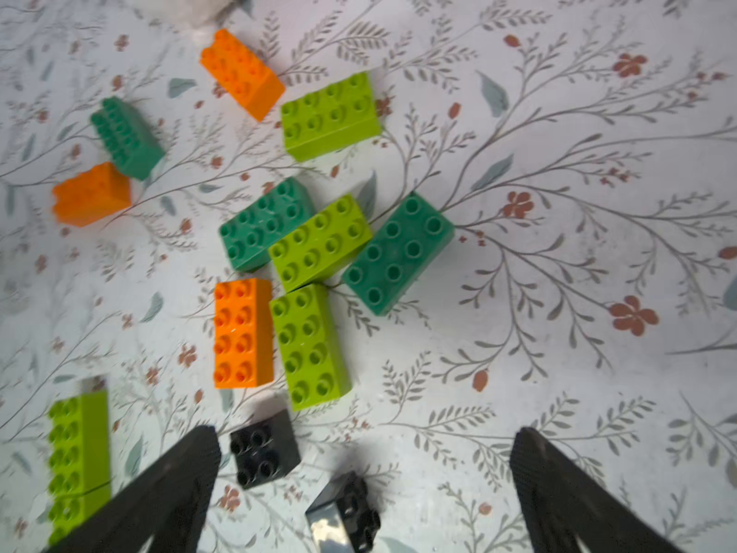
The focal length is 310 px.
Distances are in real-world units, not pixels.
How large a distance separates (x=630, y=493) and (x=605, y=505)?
0.413 ft

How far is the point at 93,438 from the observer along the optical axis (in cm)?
23.6

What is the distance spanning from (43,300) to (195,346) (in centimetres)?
18.7

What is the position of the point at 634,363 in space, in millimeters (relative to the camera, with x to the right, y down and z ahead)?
(133, 41, 156)

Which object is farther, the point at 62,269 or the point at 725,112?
the point at 62,269

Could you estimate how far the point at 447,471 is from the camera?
0.175m

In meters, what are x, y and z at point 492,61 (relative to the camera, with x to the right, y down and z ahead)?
(0.078, -0.127, 0.193)

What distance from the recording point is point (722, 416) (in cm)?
14.6

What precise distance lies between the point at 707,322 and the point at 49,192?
1.688 feet

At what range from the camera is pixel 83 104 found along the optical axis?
1.000ft

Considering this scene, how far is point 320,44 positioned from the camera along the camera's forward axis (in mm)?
231

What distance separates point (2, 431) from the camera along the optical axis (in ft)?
0.927

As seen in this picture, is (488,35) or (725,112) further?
(488,35)

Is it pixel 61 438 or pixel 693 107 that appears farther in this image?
pixel 61 438

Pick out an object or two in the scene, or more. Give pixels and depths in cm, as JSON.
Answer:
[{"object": "tipped black brick", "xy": [347, 507], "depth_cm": 16.1}]

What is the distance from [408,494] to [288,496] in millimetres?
78

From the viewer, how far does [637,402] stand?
15.5 cm

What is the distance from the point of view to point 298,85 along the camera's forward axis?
23.2 cm
